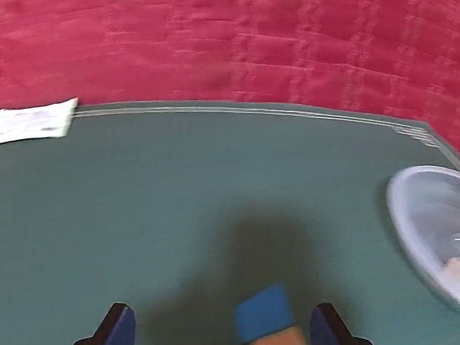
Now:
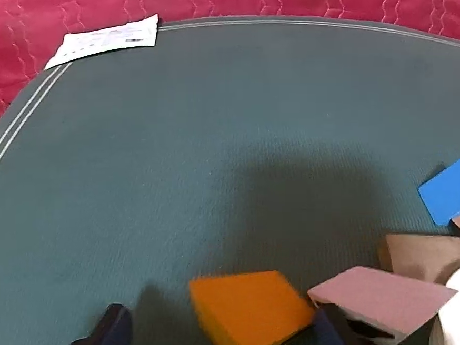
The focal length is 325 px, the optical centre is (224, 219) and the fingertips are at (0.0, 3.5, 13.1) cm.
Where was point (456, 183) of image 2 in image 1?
[265, 307]
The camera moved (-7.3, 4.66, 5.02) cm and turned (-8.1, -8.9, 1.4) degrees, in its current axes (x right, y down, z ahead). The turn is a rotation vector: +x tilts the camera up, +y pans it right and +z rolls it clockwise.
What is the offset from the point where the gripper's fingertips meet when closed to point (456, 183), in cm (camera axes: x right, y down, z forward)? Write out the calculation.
In image 1: (265, 307)
Lens distortion: too large to triangulate
Depth by eye ~ 14.8 cm
Right of the camera ~ 13.0 cm
Down from the camera ~ -2.1 cm
Offset = (right, down, depth) - fingertips = (13.0, -2.1, 14.8) - (0.0, 3.5, 13.1) = (13.0, -5.6, 1.7) cm
Would the fingertips close on that exact spot? no
